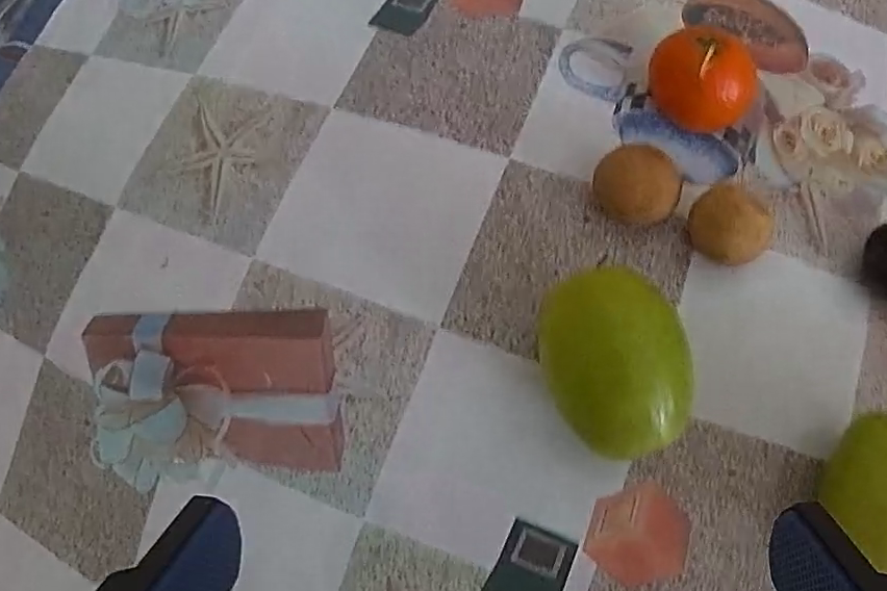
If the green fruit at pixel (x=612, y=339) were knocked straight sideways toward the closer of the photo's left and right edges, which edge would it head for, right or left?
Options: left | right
right
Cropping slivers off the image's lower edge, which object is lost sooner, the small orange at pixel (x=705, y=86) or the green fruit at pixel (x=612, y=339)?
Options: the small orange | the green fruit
the green fruit
